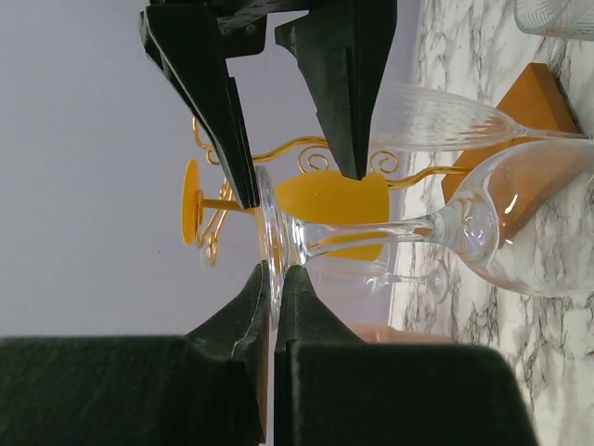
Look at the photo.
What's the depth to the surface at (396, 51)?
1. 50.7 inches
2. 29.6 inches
2. 29.6 inches
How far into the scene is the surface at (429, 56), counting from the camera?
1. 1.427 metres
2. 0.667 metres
2. 0.667 metres
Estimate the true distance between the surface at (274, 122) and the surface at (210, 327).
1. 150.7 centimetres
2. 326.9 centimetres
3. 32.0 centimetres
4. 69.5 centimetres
4. 69.5 centimetres
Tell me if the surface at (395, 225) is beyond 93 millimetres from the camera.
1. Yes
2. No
1. Yes
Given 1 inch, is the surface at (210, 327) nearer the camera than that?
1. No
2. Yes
1. No
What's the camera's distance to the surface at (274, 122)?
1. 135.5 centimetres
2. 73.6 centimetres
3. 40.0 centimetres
2. 73.6 centimetres
